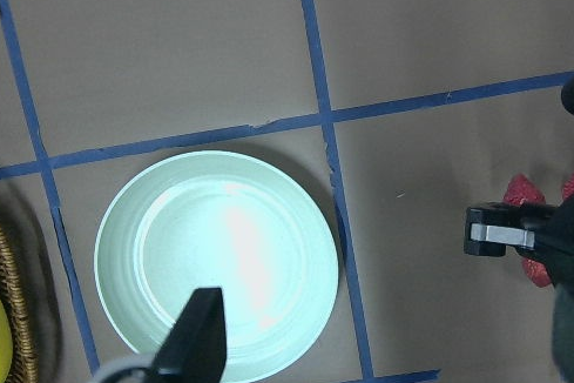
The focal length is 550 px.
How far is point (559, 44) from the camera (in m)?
0.43
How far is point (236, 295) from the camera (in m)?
0.47
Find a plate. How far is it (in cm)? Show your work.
Location: (207, 217)
Edge pixels: (102, 219), (333, 307)
Apparent span = √((333 - 102)² + (307 - 219)²) = 247 px
Actual span ≈ 19.8 cm
Distance = focal length · actual span / apparent span = 550 · 19.8 / 247 = 44.1 cm
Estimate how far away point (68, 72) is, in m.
0.44
